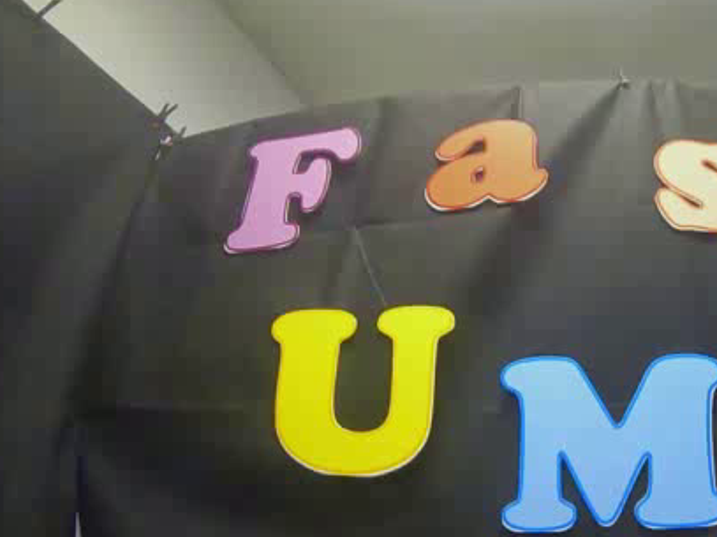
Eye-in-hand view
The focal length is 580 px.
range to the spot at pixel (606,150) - 108.9 cm.
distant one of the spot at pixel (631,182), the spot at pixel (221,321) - The spot at pixel (221,321).
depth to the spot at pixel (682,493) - 70.4 cm.
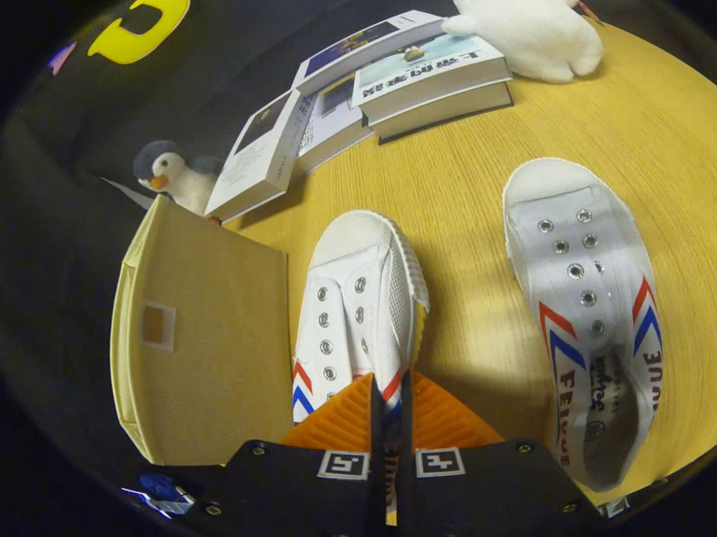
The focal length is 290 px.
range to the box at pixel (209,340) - 22.3 cm.
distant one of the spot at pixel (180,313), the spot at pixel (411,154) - The spot at pixel (411,154).
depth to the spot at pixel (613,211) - 12.0 cm.
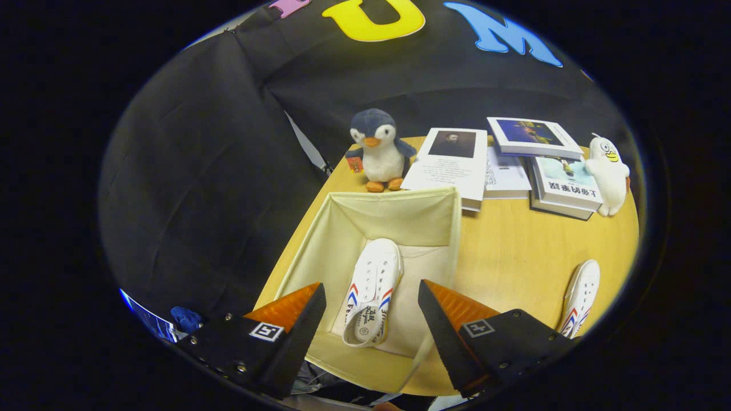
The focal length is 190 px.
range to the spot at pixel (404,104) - 57.7 cm.
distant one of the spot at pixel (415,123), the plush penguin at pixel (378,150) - The spot at pixel (415,123).
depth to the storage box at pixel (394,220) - 28.7 cm.
